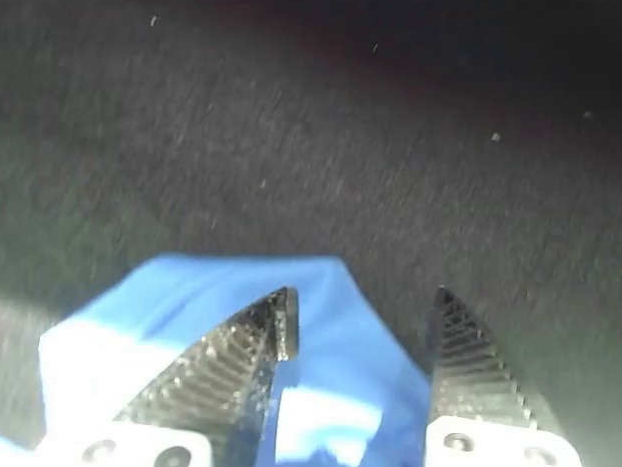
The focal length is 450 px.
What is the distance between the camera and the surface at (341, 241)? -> 17.3 centimeters
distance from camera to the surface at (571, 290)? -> 17.2 centimeters
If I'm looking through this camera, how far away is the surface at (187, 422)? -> 8.3 centimeters
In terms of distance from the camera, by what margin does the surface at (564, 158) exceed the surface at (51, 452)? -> 10.3 centimeters
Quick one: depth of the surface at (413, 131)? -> 17.8 centimeters
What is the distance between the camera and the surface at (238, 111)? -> 17.8 centimeters
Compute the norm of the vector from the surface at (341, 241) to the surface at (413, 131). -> 5.2 centimeters
